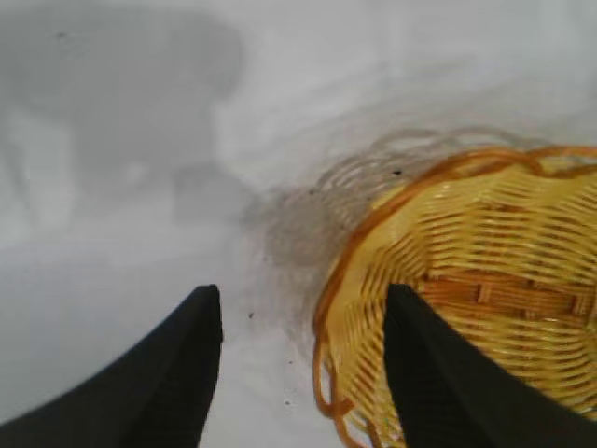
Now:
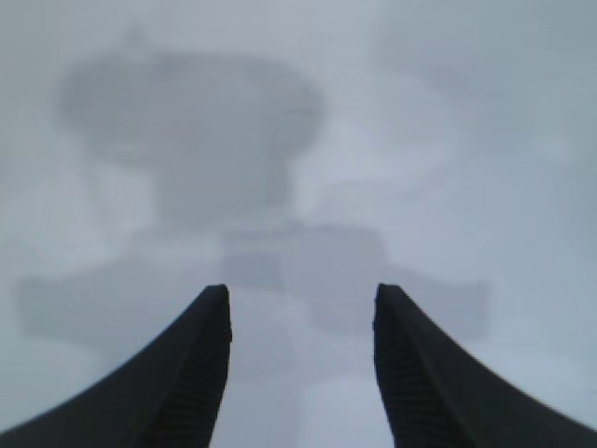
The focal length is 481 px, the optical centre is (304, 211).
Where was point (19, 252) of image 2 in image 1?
out of view
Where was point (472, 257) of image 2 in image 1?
out of view
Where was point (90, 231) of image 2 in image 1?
out of view
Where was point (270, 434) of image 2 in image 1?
out of view
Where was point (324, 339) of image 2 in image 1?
out of view
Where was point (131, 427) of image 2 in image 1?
on the gripper
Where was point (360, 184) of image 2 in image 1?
out of view
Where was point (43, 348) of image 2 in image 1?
out of view
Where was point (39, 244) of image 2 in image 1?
out of view
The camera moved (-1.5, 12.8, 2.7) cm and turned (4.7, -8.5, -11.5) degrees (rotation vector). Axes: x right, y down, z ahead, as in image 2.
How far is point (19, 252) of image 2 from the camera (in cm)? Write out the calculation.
In image 1: out of view, so can't triangulate
Estimated depth ≈ 16.6 cm
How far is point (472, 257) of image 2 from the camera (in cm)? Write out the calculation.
In image 1: out of view, so can't triangulate
Estimated depth ≈ 16.5 cm
